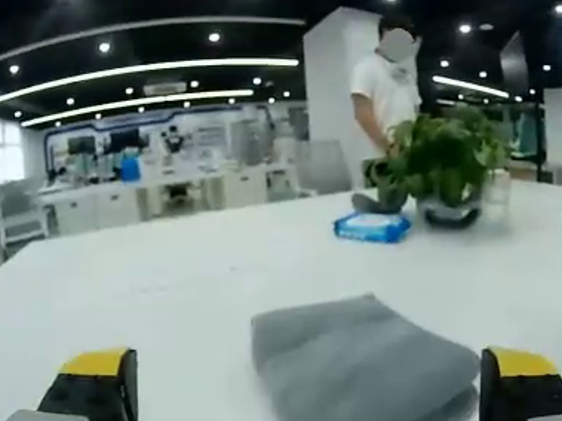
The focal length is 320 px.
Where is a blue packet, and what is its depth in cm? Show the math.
Location: (362, 227)
Edges: (334, 226), (408, 229)
Apparent span = √((408 - 334)² + (229 - 226)²) = 74 px
Physical span ≈ 17.8 cm
Depth = focal length × physical span / apparent span = 320 × 17.8 / 74 = 77.0 cm
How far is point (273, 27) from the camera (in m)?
4.170
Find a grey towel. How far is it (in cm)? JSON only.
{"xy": [353, 372], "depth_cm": 24.6}
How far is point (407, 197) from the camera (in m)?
0.836
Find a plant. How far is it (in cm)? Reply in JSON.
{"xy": [442, 157], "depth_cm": 68.6}
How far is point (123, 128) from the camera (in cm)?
493.9
